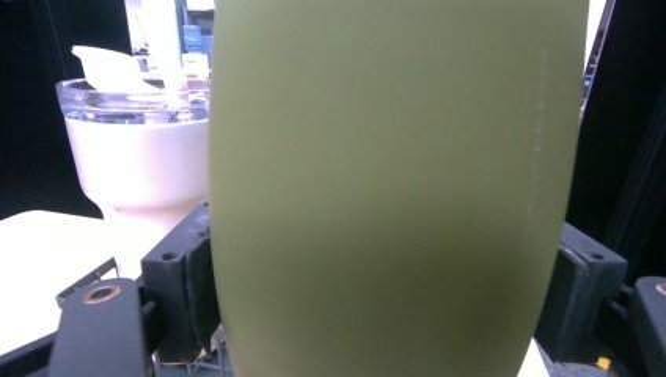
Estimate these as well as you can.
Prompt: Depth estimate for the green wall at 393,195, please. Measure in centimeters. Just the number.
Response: 5.3

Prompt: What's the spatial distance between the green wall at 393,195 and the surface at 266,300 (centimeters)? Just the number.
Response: 3.0

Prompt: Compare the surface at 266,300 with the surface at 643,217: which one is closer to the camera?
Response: surface at 266,300

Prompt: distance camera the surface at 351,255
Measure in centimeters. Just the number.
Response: 5.6

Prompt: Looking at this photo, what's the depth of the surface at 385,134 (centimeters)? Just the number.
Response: 5.1

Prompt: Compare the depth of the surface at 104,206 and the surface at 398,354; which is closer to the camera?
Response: surface at 398,354

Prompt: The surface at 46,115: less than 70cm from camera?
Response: No.

